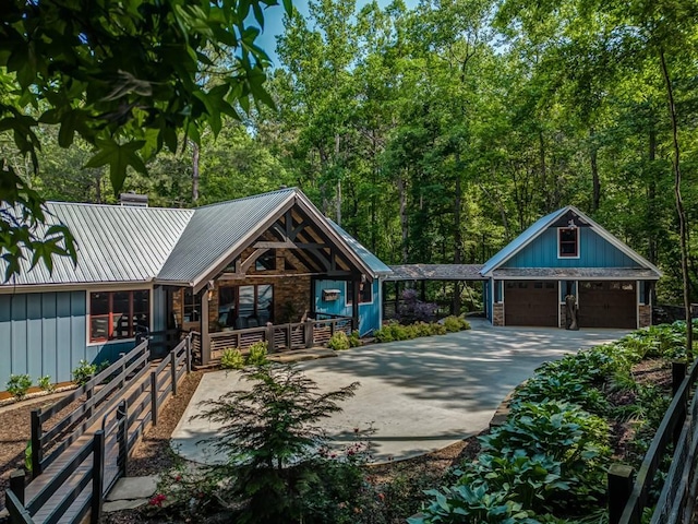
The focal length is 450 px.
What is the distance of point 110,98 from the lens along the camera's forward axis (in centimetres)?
103

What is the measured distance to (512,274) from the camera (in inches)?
792

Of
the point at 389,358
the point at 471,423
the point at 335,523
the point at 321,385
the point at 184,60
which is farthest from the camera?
the point at 389,358

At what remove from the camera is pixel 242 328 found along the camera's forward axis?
572 inches

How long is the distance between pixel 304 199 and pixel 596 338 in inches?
469

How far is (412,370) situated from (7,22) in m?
11.4

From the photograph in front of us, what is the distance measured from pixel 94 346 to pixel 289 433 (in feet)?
30.2

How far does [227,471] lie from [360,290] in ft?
46.0

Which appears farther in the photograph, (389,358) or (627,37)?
(389,358)

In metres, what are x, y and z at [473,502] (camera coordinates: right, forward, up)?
(0.96, 3.46, -1.84)

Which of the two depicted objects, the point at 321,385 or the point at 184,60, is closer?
the point at 184,60

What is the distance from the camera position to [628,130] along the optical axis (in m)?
22.1

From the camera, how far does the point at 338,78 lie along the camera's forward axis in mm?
28266

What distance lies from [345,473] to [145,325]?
992cm

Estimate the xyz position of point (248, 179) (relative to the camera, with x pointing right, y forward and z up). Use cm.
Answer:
(-626, 2802, 511)

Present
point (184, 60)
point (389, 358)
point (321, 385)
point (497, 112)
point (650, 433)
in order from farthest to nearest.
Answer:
point (497, 112)
point (389, 358)
point (321, 385)
point (650, 433)
point (184, 60)

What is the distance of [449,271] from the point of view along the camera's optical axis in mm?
22875

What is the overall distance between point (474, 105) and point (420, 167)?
4908 millimetres

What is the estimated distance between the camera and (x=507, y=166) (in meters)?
30.0

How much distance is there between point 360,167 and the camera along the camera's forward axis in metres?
30.7

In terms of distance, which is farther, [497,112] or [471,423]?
[497,112]

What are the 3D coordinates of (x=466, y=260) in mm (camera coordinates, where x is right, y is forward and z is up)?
(8514, 32812, 119)

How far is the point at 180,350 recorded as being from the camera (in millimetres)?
11047
